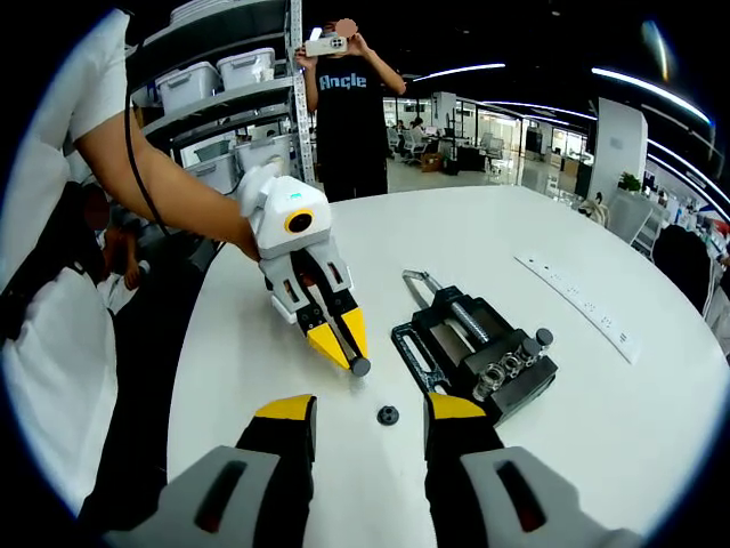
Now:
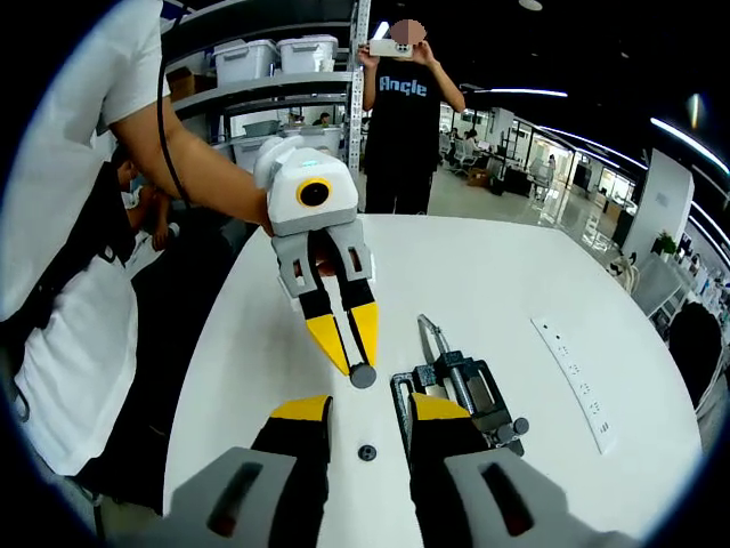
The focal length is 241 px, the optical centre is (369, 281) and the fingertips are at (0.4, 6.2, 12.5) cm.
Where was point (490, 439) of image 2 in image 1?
[518, 357]
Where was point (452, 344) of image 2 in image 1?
[443, 284]
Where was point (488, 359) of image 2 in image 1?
[485, 295]
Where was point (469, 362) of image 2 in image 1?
[467, 298]
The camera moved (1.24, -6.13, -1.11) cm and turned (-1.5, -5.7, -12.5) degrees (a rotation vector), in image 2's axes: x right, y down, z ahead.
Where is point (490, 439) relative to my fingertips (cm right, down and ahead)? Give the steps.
Same point in image 1: (518, 357)
Lens distortion: too large to triangulate
Estimated depth: about 17.1 cm
Right of the camera: about 11.5 cm
Down from the camera: about 15.0 cm
Offset = (right, down, depth) - fingertips = (11.5, 15.0, 17.1) - (0.4, 6.2, 12.5) = (11.1, 8.8, 4.6) cm
If I closed now, would that point be between the fingertips? no
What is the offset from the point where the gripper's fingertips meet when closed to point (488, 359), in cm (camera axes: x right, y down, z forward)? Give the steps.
Same point in image 1: (485, 295)
Lens distortion: too large to triangulate
Estimated depth: about 30.8 cm
Right of the camera: about 17.4 cm
Down from the camera: about 11.3 cm
Offset = (right, down, depth) - fingertips = (17.4, 11.3, 30.8) - (0.4, 6.2, 12.5) = (17.0, 5.1, 18.3) cm
If I closed now, would that point be between the fingertips? no
